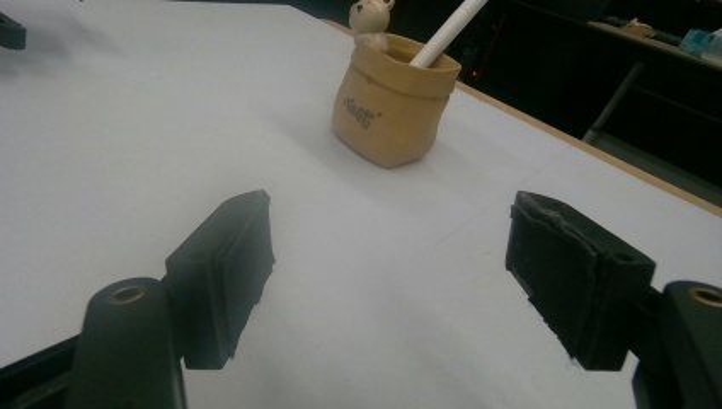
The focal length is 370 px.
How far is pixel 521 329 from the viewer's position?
0.184 meters

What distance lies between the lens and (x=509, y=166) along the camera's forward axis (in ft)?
1.090

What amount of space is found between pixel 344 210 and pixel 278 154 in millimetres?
70

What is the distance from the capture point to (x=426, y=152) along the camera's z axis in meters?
0.290

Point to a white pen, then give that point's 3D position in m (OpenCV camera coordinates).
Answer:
(445, 31), at (0.058, -0.118, 0.250)

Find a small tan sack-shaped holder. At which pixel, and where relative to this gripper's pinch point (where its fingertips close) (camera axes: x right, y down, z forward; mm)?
(392,106), offset (13, -75, 137)

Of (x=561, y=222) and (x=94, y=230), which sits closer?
(x=561, y=222)

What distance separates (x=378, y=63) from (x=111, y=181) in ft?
0.570

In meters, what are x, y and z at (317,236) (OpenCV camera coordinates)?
(-0.023, 0.017, 0.204)

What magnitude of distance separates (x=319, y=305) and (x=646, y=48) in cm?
110.9

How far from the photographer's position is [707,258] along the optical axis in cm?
28.1

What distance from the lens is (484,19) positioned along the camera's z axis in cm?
176.8

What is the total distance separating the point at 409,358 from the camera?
0.516ft

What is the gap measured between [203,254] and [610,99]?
67.56 inches

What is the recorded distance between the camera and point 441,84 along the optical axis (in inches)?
9.64

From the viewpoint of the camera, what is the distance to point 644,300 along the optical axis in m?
0.070

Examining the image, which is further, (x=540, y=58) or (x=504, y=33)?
(x=504, y=33)

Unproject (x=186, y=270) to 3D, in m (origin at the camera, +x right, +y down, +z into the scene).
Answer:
(-0.031, 0.012, 0.067)

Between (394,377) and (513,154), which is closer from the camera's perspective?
(394,377)
